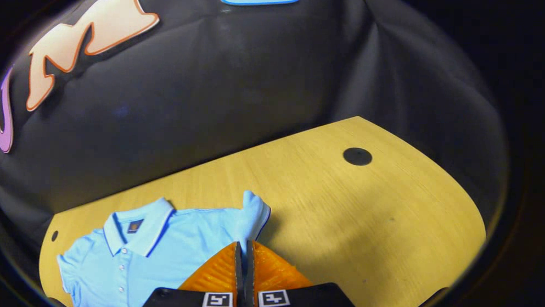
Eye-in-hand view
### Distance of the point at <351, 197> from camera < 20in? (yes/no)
Yes

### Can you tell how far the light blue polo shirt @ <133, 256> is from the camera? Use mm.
It's about 153mm away.

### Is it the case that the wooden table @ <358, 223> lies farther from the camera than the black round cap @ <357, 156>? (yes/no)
No

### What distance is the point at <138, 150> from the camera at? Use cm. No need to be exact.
It's 27cm away.

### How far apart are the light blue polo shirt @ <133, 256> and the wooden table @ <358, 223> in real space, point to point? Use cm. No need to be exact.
approx 32cm

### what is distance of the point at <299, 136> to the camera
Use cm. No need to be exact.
39cm.

